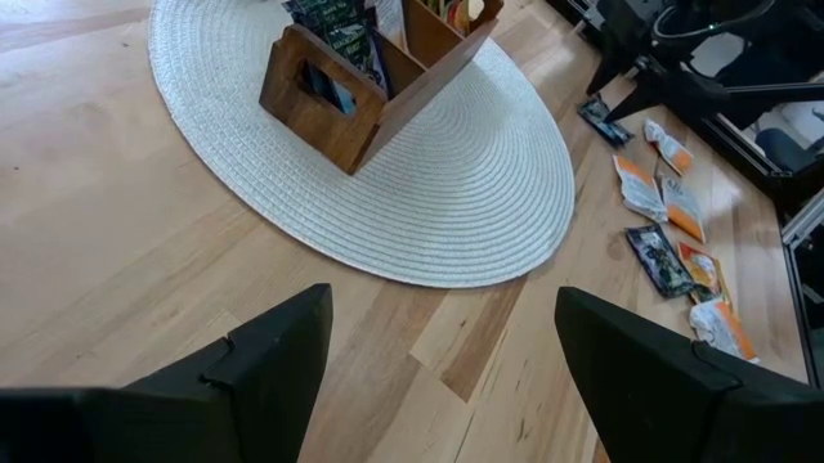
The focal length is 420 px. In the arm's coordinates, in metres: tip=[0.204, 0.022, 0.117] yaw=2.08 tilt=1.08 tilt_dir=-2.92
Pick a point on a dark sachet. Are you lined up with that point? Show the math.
Dark sachet: pixel (653, 250)
Spot straight below the gripper: (314, 418)
Error right in the picture ≈ 0.306 m
Error up in the picture ≈ 0.185 m
Picture right, in the arm's axes = (cos(yaw), sin(yaw)) = (cos(2.08), sin(2.08)) = (-0.487, 0.873)
Picture up, in the arm's axes = (-sin(yaw), cos(yaw)) = (-0.873, -0.487)
Move = error right · picture right + error up · picture up = 0.306 · (-0.487, 0.873) + 0.185 · (-0.873, -0.487) = (-0.311, 0.177) m
Goal = tip + move = (0.204, 0.022) + (-0.311, 0.177) = (-0.107, 0.199) m
Distance to move = √((-0.311)² + 0.177²) = 0.358 m
Lined up (within 0.02 m)? 0.358 ≥ 0.02, so no
